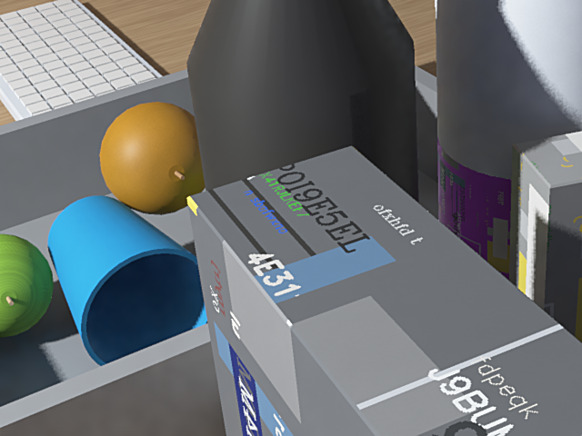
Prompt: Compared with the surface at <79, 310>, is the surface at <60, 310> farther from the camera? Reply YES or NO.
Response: YES

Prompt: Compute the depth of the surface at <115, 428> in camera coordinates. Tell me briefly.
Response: Estimated at 514mm.

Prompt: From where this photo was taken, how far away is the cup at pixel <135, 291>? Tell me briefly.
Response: Roughly 661mm.

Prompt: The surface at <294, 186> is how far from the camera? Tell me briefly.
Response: Approximately 350mm.

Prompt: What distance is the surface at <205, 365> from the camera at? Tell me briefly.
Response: 525mm, roughly.

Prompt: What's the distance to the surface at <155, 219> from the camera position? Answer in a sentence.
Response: It's roughly 755mm from the lens.

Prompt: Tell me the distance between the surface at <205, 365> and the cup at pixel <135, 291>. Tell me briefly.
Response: 149mm

